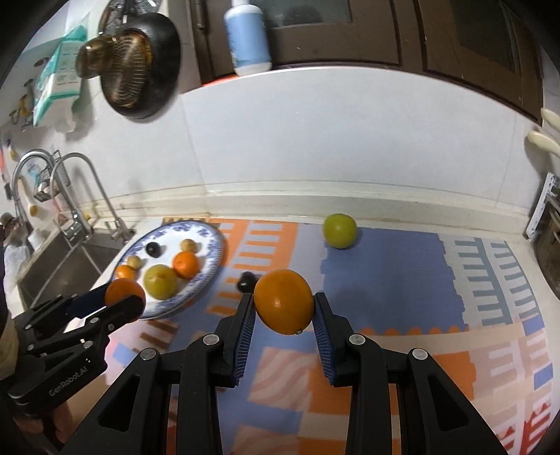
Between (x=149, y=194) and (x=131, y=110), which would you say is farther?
(x=149, y=194)

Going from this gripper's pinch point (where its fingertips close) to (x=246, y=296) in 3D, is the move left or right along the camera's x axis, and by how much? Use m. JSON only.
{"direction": "left", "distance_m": 0.021}

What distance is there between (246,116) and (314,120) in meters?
0.105

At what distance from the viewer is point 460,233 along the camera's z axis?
0.285m

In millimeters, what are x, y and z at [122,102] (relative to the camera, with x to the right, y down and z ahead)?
(-297, -256, 251)

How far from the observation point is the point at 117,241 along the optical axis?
1.412 ft

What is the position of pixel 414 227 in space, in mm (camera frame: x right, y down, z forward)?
(221, -22, 315)

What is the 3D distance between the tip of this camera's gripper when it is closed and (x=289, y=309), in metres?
0.026

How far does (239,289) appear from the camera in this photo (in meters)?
0.252

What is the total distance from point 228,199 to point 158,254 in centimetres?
16.5

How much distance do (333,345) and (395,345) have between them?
0.529 ft

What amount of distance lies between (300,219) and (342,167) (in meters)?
0.113

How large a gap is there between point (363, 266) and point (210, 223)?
0.275m

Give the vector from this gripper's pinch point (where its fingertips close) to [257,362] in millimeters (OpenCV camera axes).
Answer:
(-27, 86, 63)

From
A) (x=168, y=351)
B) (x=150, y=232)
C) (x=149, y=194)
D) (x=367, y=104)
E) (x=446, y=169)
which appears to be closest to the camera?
(x=168, y=351)

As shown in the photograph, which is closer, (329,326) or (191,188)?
(329,326)

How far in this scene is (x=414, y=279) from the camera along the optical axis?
0.241 m

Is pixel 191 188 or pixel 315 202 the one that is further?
pixel 191 188

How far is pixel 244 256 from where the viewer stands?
314 mm

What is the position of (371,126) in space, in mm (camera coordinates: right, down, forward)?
(128, -166, 261)

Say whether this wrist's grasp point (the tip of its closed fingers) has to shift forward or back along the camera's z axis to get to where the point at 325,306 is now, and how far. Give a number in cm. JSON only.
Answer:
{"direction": "back", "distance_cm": 2.5}

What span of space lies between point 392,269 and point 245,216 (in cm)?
27.2

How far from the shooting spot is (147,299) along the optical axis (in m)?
0.261

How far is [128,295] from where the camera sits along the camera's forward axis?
137 mm

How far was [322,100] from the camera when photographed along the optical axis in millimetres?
254

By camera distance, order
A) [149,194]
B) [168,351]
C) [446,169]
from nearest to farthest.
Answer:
[168,351], [446,169], [149,194]

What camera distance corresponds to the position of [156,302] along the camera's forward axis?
25.1 cm
